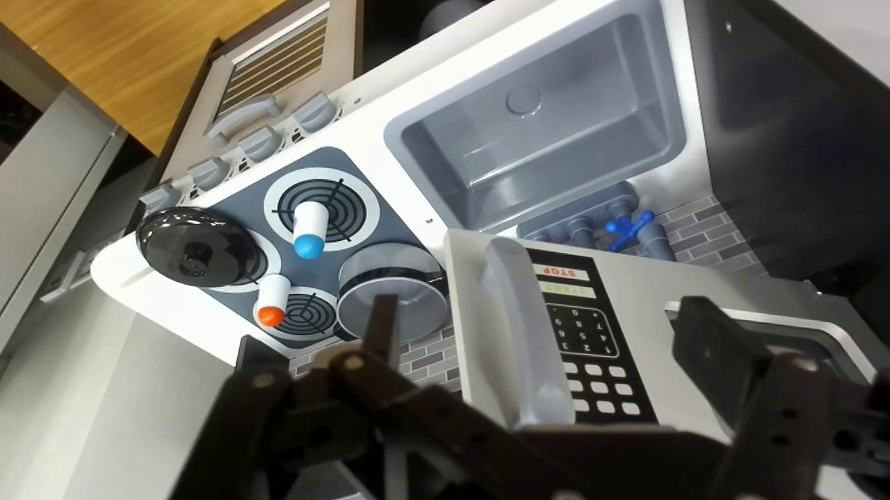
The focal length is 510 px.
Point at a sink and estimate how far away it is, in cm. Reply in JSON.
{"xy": [536, 111], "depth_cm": 54.6}
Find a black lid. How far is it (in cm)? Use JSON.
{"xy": [201, 246], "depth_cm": 53.9}
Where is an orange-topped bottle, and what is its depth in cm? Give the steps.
Pixel: (272, 298)
Endpoints: (266, 327), (277, 274)
Apparent span = sqrt((277 - 266)^2 + (327 - 274)^2) = 54 px
Physical span ≈ 6.4 cm
Distance from the camera = focal length * physical span / apparent span = 510 * 6.4 / 54 = 60.4 cm
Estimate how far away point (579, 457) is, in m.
0.089
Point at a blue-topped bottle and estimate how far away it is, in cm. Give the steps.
Pixel: (310, 225)
Endpoints: (293, 228), (327, 230)
Apparent span = sqrt((327 - 293)^2 + (230 - 228)^2) = 34 px
Physical span ≈ 3.3 cm
Distance from the camera = focal length * physical span / apparent span = 510 * 3.3 / 34 = 49.5 cm
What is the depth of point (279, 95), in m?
0.608
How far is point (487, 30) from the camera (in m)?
0.438
